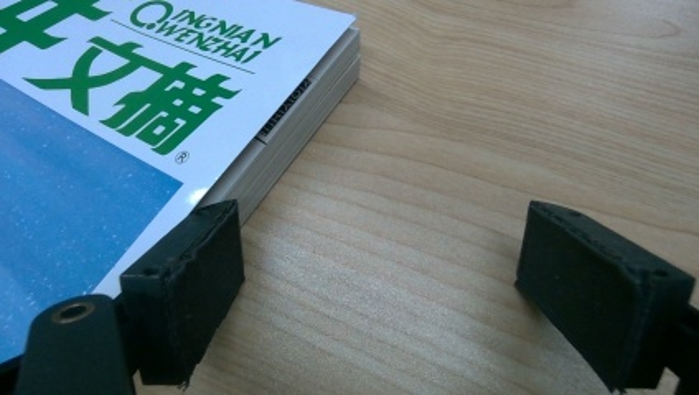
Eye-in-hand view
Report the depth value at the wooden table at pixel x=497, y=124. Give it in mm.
127mm

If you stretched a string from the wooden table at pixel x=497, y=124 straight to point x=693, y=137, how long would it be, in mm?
67mm

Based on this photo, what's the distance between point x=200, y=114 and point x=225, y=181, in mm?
23mm

